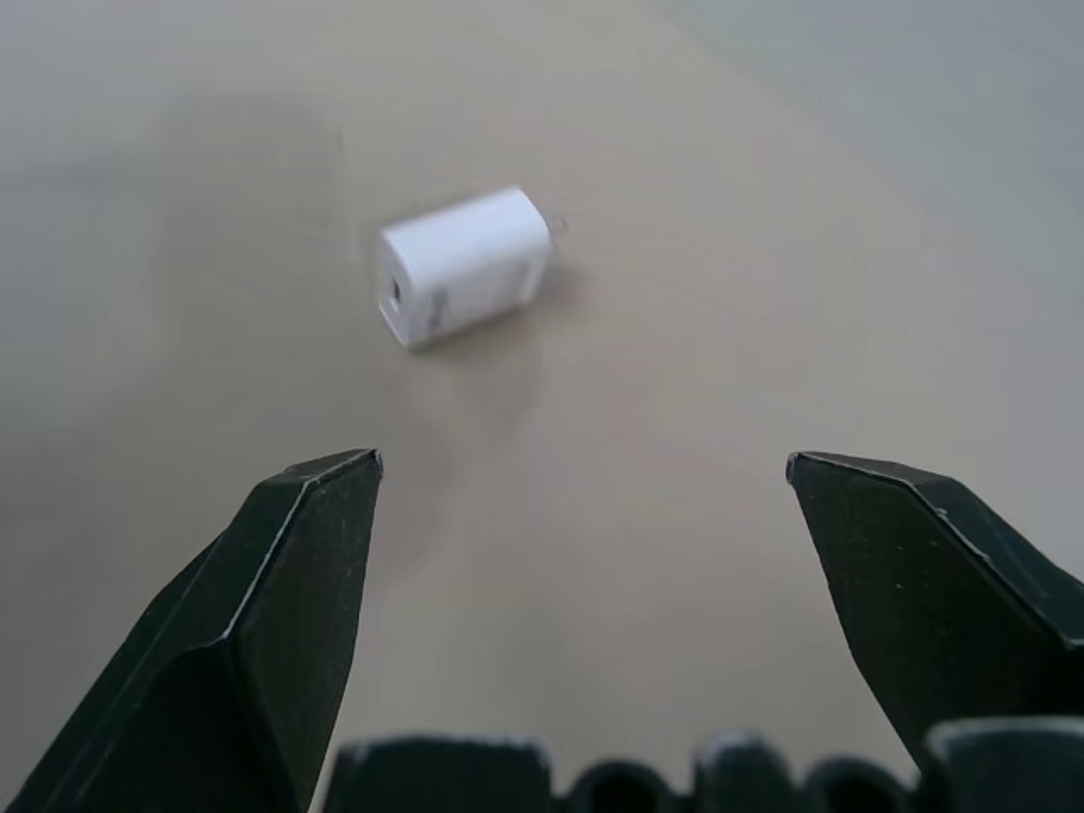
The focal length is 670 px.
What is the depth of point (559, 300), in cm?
23.9
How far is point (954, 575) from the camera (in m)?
0.066
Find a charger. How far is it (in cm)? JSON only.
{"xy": [464, 266], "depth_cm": 19.6}
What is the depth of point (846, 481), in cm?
8.6
